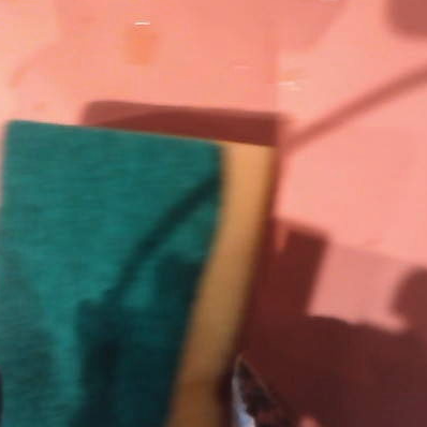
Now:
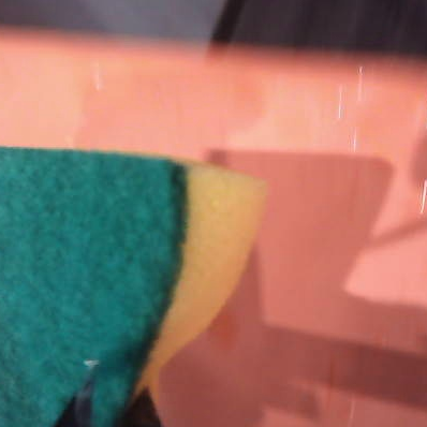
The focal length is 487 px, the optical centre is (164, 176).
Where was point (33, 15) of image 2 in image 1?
out of view
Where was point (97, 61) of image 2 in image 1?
out of view
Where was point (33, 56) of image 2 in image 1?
out of view
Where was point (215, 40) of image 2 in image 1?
out of view
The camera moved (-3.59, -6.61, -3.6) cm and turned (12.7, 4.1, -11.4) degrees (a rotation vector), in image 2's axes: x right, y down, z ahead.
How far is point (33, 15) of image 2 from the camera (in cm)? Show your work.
Match in image 1: out of view, so can't triangulate
Estimated depth ≈ 32.4 cm
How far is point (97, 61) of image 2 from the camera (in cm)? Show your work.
Match in image 1: out of view, so can't triangulate
Estimated depth ≈ 27.1 cm
